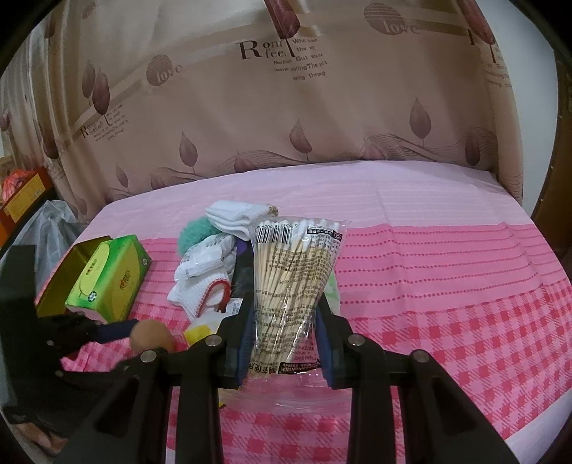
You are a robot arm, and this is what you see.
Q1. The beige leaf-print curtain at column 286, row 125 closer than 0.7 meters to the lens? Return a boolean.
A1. True

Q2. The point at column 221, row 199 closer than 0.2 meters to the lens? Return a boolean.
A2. False

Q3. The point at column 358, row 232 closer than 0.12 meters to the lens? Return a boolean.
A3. False

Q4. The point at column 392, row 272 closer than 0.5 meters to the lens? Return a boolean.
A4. True

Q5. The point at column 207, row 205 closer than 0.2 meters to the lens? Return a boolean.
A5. False

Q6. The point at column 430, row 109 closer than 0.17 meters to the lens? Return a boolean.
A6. False

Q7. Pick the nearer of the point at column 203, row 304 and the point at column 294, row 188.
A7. Of the point at column 203, row 304 and the point at column 294, row 188, the one in front from the camera's view is the point at column 203, row 304.

